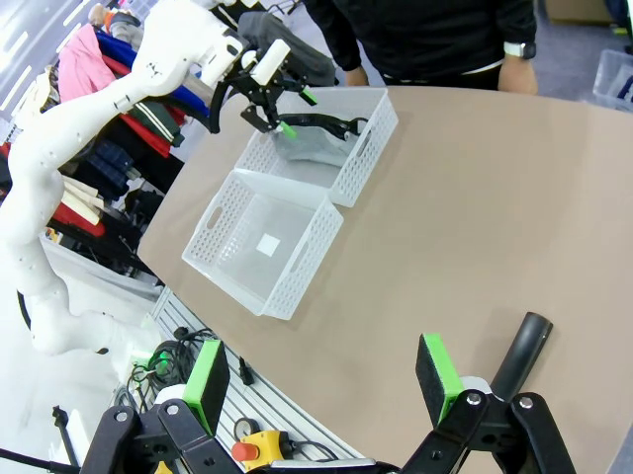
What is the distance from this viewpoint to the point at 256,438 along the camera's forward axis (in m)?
0.601

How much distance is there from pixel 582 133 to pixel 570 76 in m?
1.461

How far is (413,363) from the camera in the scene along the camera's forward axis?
42.9 cm

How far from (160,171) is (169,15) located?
1.748 m

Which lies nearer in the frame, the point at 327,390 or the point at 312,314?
the point at 327,390

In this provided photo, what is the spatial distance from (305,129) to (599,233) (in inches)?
19.86

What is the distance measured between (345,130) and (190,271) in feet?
1.562

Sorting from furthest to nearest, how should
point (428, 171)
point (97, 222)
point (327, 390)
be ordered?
point (97, 222)
point (428, 171)
point (327, 390)

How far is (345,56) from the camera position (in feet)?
2.713

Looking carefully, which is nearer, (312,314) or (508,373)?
(508,373)

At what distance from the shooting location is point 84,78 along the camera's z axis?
1414 millimetres

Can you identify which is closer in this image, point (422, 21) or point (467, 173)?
point (467, 173)

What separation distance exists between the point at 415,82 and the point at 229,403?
0.840m

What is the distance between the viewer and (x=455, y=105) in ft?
1.839

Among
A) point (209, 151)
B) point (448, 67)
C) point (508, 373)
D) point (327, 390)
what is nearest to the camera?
point (508, 373)

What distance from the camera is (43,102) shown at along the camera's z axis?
53.99 inches

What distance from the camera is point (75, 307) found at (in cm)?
168.3

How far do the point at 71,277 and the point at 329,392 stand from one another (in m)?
1.806

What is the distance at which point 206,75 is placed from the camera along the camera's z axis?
0.519 meters

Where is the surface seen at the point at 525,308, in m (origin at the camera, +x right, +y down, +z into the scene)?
(0.249, 0.077, 0.376)

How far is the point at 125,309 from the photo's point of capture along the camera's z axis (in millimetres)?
1919

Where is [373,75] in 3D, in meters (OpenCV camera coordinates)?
(0.385, -1.156, 2.262)

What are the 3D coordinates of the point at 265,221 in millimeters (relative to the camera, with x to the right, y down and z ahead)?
(-102, -44, 705)
